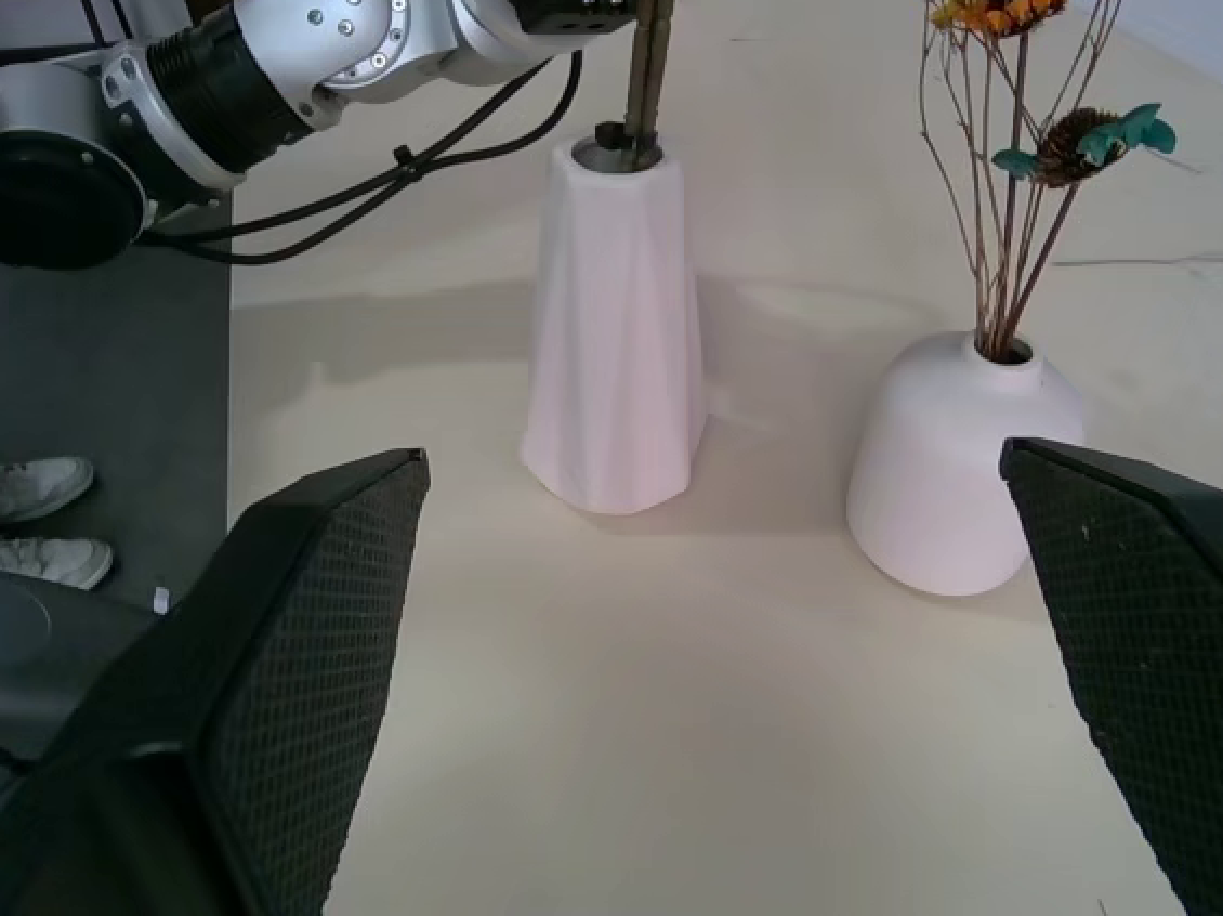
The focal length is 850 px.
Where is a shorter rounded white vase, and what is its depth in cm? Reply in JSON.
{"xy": [934, 516], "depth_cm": 31.6}
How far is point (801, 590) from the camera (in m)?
0.331
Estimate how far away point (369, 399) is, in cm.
39.6
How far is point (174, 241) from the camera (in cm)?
39.8
